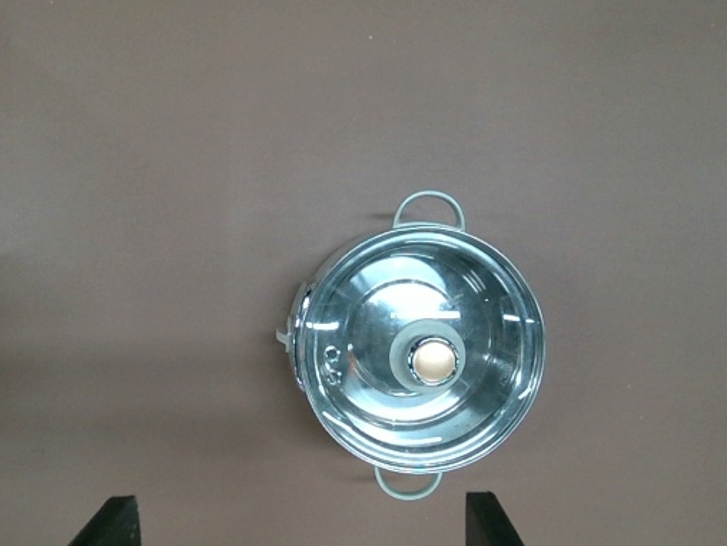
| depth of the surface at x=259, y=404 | 26 inches. |
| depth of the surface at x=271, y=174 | 26 inches. |
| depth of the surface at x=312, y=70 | 26 inches. |
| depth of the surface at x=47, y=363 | 25 inches. |
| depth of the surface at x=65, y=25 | 25 inches. |
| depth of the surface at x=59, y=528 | 25 inches. |
